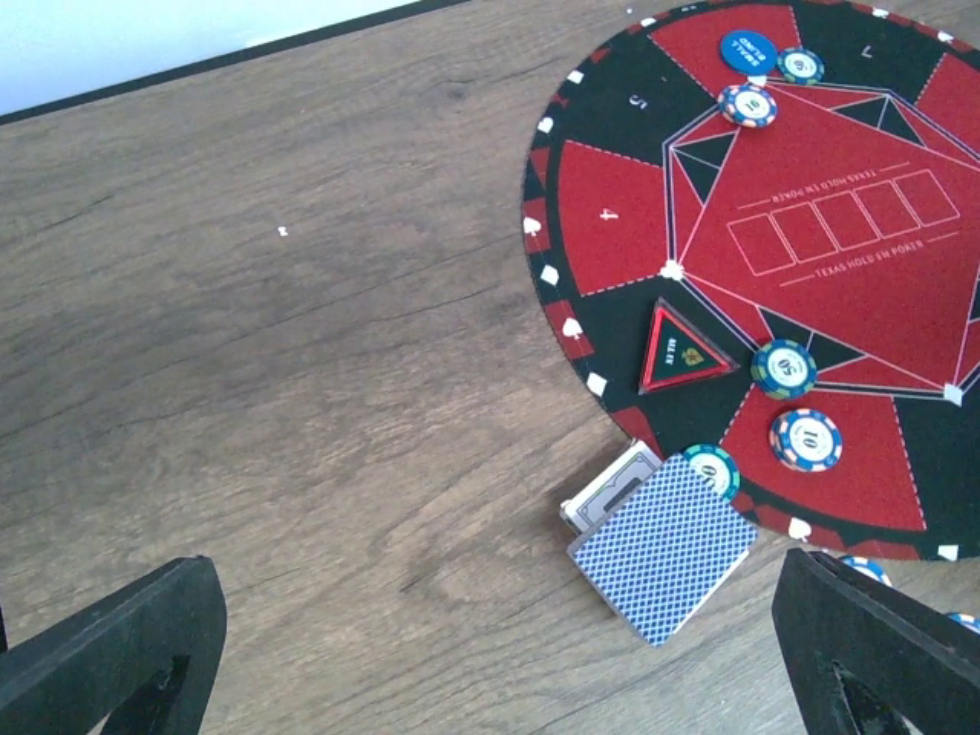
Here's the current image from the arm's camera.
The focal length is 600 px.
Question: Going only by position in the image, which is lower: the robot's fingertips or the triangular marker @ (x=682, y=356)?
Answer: the robot's fingertips

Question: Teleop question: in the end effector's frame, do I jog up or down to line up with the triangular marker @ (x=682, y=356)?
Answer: down

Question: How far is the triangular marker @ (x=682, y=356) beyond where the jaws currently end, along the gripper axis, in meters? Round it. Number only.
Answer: 0.29

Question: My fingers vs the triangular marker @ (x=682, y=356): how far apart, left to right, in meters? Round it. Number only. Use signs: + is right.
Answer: +0.12

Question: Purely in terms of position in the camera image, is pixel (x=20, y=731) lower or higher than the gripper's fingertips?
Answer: lower

